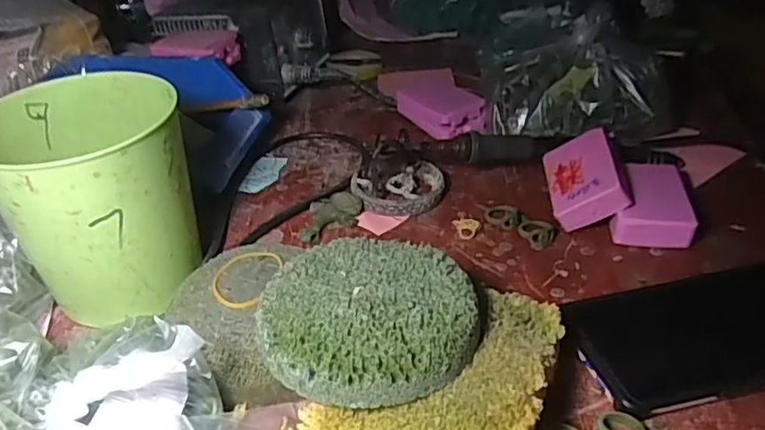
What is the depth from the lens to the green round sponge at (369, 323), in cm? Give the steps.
Opposite edges: (256, 323), (483, 323)
Actual span across the line of sight ≈ 10.9 cm
Apparent span = 483 - 256 = 227 px
Focal length ≈ 600 px
Depth = focal length * actual span / apparent span = 600 * 10.9 / 227 = 28.8 cm
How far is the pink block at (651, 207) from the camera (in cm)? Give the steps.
Opposite edges: (609, 221), (698, 221)
Actual span across the line of sight ≈ 6.0 cm
Apparent span = 698 - 609 = 89 px
Depth = focal length * actual span / apparent span = 600 * 6.0 / 89 = 40.4 cm
